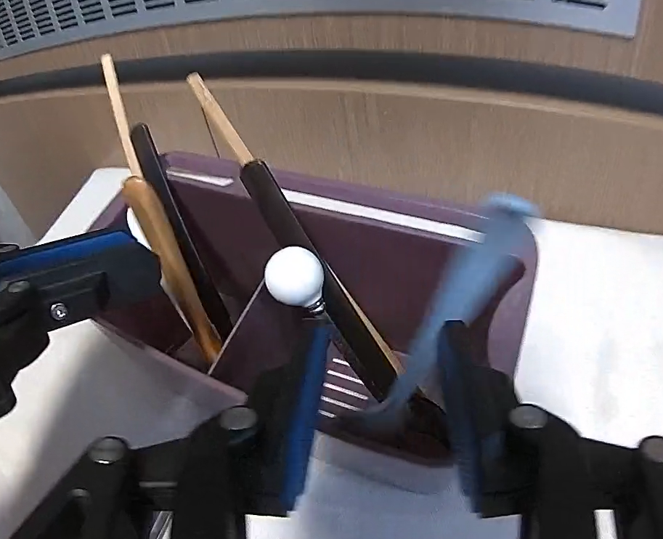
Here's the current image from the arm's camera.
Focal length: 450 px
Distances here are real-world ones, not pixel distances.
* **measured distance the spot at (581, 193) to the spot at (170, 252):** 25.0 cm
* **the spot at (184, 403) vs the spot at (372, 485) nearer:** the spot at (372, 485)
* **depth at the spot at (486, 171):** 27.5 cm
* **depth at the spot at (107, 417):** 24.6 cm
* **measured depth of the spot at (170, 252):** 20.3 cm
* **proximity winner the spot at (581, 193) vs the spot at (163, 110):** the spot at (581, 193)
